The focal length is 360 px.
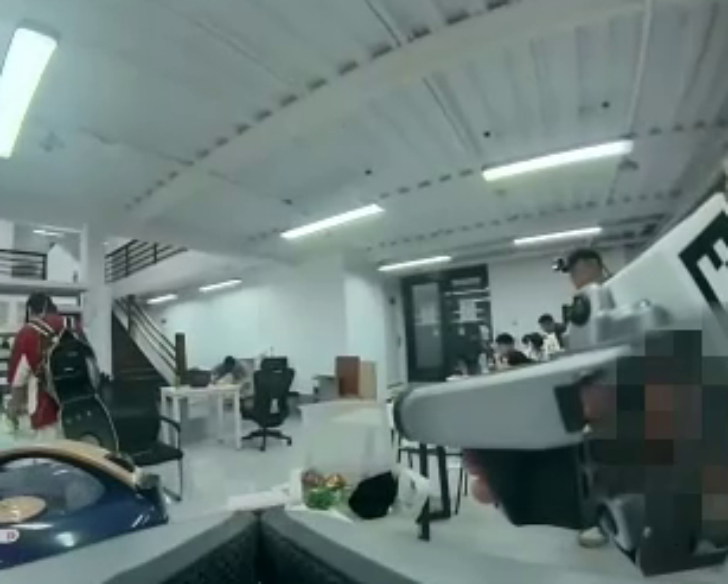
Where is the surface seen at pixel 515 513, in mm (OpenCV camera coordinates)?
(80, 104, 159)

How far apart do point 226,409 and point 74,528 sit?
475.1 centimetres

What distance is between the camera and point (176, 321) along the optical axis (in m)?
5.771

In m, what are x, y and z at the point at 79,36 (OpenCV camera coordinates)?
(-1.374, -1.452, 1.328)

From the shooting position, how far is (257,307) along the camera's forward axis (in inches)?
214.91

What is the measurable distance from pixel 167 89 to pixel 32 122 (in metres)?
1.047

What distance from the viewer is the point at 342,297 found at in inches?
206.14

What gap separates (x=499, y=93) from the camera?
102.73 inches

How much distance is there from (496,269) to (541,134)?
2.771m

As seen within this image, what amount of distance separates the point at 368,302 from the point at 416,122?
3104 millimetres

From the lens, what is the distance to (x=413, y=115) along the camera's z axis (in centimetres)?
278.9

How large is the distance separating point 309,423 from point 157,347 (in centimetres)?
499.7

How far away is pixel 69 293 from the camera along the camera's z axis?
2.772m

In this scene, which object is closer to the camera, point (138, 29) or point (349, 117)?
point (138, 29)

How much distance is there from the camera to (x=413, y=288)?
5799mm

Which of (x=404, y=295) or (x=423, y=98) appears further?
(x=404, y=295)

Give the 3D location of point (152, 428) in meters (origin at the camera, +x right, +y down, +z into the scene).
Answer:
(-1.649, 1.087, 2.369)

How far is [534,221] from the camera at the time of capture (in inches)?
207.93

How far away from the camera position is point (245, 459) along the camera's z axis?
333.2 centimetres

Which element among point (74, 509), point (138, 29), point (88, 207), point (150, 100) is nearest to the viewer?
point (74, 509)

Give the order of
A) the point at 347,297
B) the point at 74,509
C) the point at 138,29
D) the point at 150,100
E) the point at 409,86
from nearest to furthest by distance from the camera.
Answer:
the point at 74,509 → the point at 138,29 → the point at 150,100 → the point at 409,86 → the point at 347,297

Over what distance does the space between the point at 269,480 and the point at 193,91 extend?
123.12 inches

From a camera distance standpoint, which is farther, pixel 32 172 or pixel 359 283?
pixel 359 283
